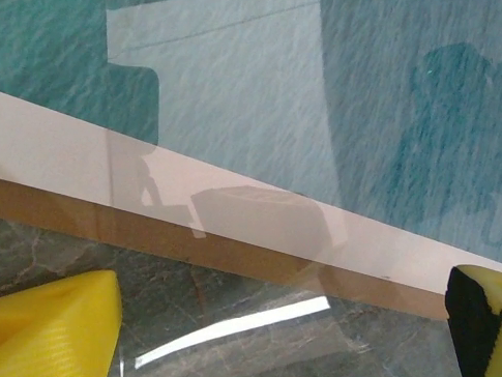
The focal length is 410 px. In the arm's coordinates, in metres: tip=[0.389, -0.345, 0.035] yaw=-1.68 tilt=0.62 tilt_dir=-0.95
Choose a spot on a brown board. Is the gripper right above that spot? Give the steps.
Brown board: at (217, 248)
Going straight down, the gripper lands at: (263, 266)
Gap right in the image ≈ -0.013 m
Gap up in the image ≈ 0.007 m
Image right, in the arm's axes = (cos(yaw), sin(yaw)) = (cos(-1.68), sin(-1.68)) = (-0.109, -0.994)
Image up, in the arm's axes = (-sin(yaw), cos(yaw)) = (0.994, -0.109)
Move = gap right × image right + gap up × image up = -0.013 × (-0.109, -0.994) + 0.007 × (0.994, -0.109) = (0.008, 0.012) m
Goal = tip + move = (0.389, -0.345) + (0.008, 0.012) = (0.397, -0.333) m
Length of the move = √(0.008² + 0.012²) = 0.014 m
Lined up (within 0.02 m)? 0.014 < 0.02, so yes
